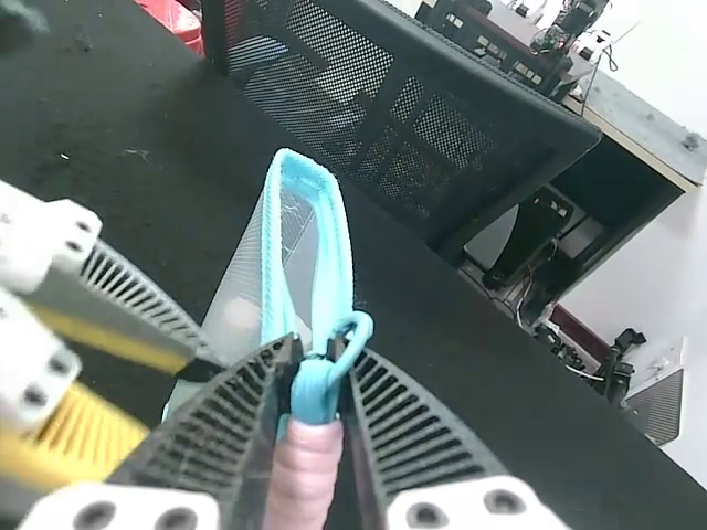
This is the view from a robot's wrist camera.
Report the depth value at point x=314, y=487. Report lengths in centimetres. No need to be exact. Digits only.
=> 12
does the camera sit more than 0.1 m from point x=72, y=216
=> Yep.
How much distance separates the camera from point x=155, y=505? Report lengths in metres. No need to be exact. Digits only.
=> 0.07
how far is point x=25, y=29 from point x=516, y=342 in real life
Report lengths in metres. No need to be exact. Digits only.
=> 0.62
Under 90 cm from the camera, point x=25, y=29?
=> Yep.
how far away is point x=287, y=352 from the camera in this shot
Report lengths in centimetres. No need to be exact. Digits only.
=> 12
